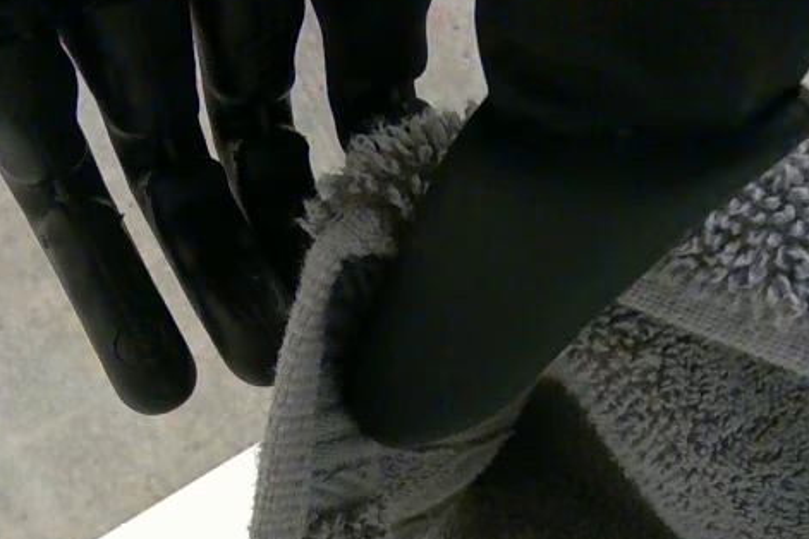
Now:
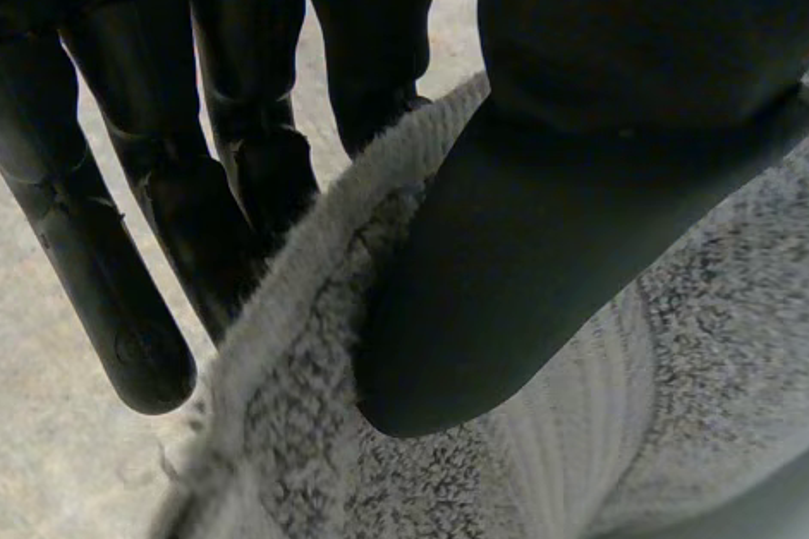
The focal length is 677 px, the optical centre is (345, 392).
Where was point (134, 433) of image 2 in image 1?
[69, 374]
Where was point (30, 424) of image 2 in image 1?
out of view
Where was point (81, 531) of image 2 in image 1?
out of view
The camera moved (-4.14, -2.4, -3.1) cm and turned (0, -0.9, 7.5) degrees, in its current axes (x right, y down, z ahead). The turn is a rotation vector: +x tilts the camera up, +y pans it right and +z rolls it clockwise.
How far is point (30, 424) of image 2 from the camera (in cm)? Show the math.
Same point in image 1: out of view, so can't triangulate
Depth ~ 63.9 cm
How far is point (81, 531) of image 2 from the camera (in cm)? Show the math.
Same point in image 1: out of view, so can't triangulate
Depth ~ 66.4 cm
